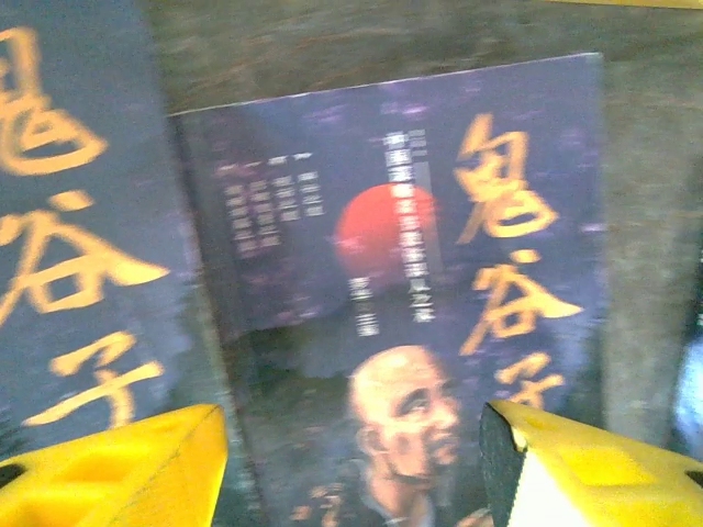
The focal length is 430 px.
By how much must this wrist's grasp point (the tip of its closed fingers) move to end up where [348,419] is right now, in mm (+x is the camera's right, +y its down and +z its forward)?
(0, 21, 62)

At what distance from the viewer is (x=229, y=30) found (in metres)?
0.15

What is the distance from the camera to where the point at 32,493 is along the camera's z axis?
0.196ft

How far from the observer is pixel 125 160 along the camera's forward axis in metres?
0.12

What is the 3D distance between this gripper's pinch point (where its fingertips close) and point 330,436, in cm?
6.8

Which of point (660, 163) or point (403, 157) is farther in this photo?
point (660, 163)

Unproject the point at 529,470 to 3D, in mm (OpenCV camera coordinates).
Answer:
(29, 33, 68)

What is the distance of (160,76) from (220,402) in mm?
109

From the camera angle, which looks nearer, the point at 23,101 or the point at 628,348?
the point at 23,101

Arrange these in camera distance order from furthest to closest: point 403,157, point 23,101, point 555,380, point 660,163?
point 660,163
point 555,380
point 403,157
point 23,101

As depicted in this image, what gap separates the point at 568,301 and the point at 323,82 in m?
0.13

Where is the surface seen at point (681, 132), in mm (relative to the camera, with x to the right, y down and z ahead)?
(167, -66, 213)

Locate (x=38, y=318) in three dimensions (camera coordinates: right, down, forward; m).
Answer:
(-0.088, 0.016, 0.123)

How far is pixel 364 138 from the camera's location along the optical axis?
144 mm

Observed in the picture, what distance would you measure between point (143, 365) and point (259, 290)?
4.2cm

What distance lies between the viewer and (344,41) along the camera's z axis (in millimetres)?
160

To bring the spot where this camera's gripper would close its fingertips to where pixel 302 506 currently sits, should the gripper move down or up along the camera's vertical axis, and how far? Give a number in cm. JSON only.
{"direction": "down", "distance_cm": 5.3}

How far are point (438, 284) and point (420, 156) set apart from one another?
0.152ft

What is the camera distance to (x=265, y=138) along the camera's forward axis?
0.455 feet

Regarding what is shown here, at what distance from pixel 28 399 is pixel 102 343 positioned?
0.03m

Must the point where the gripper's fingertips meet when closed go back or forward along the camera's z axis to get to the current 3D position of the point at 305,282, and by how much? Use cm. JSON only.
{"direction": "forward", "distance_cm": 5.3}

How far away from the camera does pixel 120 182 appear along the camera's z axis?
12.5cm

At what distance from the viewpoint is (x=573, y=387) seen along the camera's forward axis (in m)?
0.18

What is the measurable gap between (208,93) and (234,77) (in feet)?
0.04

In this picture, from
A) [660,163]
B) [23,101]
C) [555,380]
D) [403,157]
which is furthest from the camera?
[660,163]

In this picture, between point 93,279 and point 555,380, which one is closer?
point 93,279

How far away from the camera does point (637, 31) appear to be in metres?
0.20
